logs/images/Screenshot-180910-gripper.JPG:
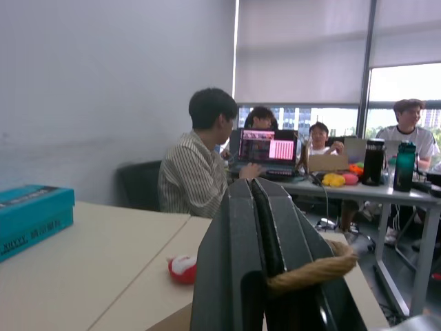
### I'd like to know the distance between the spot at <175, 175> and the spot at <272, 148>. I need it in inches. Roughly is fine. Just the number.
27

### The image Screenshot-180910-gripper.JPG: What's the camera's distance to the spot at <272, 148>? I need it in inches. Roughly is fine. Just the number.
57

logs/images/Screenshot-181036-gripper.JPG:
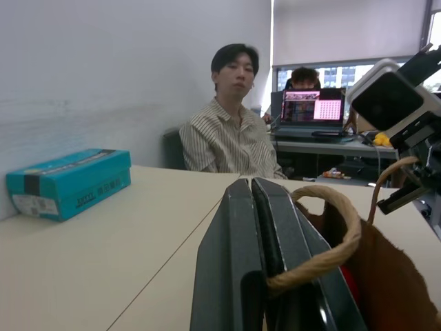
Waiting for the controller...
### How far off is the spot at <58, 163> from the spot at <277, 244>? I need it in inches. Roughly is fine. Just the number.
27

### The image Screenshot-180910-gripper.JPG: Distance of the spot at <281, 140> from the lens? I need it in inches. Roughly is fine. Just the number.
56

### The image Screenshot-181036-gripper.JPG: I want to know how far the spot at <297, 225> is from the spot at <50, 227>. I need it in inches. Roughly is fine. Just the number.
22

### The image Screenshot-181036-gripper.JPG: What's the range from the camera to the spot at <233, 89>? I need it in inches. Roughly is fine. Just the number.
41

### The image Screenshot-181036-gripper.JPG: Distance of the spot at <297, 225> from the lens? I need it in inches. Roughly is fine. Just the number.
3

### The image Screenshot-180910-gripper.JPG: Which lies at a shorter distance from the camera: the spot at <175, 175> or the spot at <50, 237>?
spot at <50, 237>

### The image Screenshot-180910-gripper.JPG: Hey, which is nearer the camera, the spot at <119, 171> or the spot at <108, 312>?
spot at <108, 312>

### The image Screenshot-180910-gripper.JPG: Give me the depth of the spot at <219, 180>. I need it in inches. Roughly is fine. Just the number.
41

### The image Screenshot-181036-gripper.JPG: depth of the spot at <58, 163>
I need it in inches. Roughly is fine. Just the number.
24

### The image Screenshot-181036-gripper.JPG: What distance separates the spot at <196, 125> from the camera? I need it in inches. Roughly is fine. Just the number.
40

